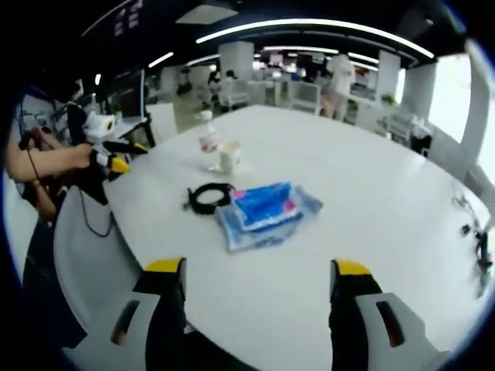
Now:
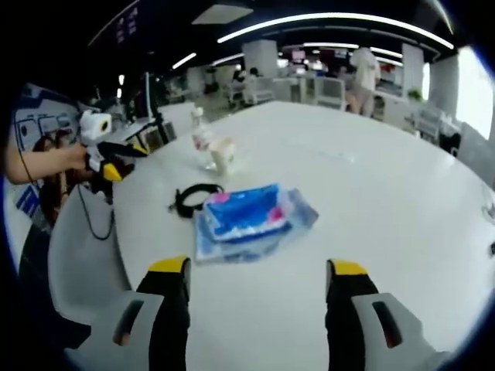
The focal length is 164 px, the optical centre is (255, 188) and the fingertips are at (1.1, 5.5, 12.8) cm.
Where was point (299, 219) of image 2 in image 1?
[307, 209]
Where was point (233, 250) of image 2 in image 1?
[260, 238]
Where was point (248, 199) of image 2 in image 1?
[266, 194]
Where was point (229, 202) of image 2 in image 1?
[250, 197]
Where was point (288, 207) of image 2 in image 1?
[297, 199]
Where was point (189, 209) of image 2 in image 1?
[207, 206]
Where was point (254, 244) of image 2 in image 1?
[276, 231]
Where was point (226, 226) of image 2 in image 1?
[249, 218]
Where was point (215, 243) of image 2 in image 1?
[243, 234]
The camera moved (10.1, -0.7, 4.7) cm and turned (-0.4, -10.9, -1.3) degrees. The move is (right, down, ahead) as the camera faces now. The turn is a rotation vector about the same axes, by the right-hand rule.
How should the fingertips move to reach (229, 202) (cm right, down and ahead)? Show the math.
Match in image 1: (250, 197)
Lens distortion: small
With the camera's turn undone = (250, 197) rotated by (0.4, 10.9, 1.3) degrees = (281, 196)
Parallax in x = 281 - 229 = 52 px
Pixels from centre = 281 - 255 = 26 px
Depth = (focal length * move right - pixels from centre * move ahead) / parallax = (164 * 10.1 - 26 * 4.7) / 52 = (1656.4 - 122.2) / 52 = 1534.2 / 52 = 29.5 cm
Right of the camera = (x - centre x) * depth / focal length = (229 - 255) * 29.5 / 164 = -4.7 cm
Down from the camera = (y - centre y) * depth / focal length = (202 - 188) * 29.5 / 164 = 2.5 cm
From the fingertips = (right, down, depth) - fingertips = (-4.7, 2.5, 29.5) - (1.1, 5.5, 12.8) = (-5.8, -3.0, 16.7) cm
If I closed now, would that point be between the fingertips? no
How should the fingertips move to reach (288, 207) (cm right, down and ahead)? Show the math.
Match in image 1: (297, 199)
Lens distortion: small
With the camera's turn undone = (297, 199) rotated by (0.4, 10.9, 1.3) degrees = (332, 200)
Parallax in x = 332 - 288 = 44 px
Pixels from centre = 332 - 255 = 77 px
Depth = (focal length * move right - pixels from centre * move ahead) / parallax = (164 * 10.1 - 77 * 4.7) / 44 = (1656.4 - 361.9) / 44 = 1294.5 / 44 = 29.4 cm
Right of the camera = (x - centre x) * depth / focal length = (288 - 255) * 29.4 / 164 = 5.9 cm
Down from the camera = (y - centre y) * depth / focal length = (207 - 188) * 29.4 / 164 = 3.4 cm
From the fingertips = (right, down, depth) - fingertips = (5.9, 3.4, 29.4) - (1.1, 5.5, 12.8) = (4.8, -2.1, 16.6) cm
If I closed now, would that point be between the fingertips? no
